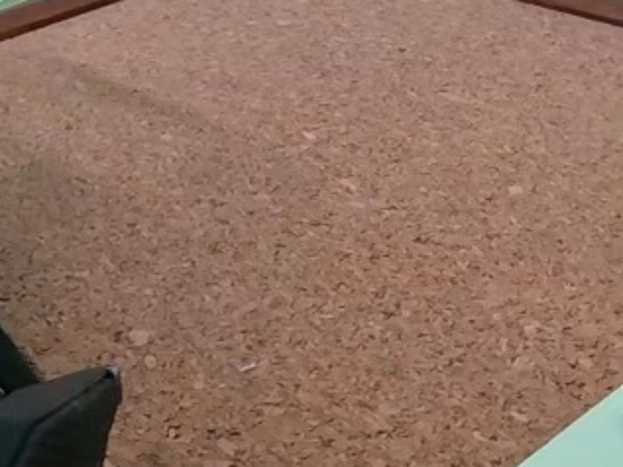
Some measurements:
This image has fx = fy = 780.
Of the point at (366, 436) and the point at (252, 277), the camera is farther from the point at (252, 277).
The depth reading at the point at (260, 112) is 8.0 in.
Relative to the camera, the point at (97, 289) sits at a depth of 5.7 in.
